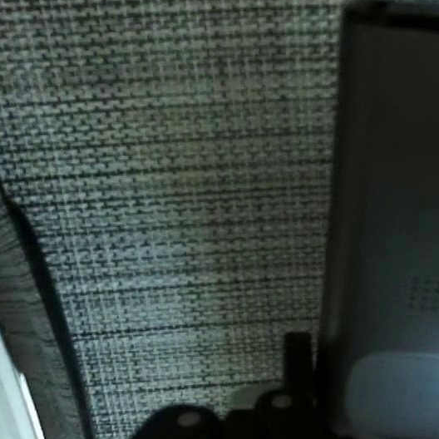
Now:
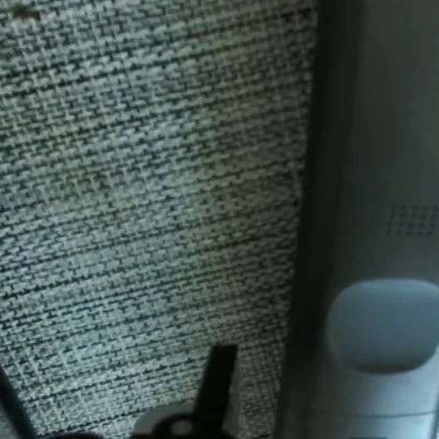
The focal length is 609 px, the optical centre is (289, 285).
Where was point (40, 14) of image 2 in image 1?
out of view
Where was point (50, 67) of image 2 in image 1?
out of view
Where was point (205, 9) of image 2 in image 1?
out of view
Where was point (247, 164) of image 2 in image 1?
hidden
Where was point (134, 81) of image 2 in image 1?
out of view
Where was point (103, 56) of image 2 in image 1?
out of view
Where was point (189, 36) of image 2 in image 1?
out of view
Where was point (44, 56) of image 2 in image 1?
out of view
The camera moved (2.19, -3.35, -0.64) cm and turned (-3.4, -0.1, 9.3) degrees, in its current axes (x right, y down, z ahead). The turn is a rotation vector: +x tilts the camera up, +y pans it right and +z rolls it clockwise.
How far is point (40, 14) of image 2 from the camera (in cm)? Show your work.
Match in image 1: out of view, so can't triangulate
Depth by eye ≈ 13.9 cm
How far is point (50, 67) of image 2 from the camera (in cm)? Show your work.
Match in image 1: out of view, so can't triangulate
Depth by eye ≈ 14.3 cm
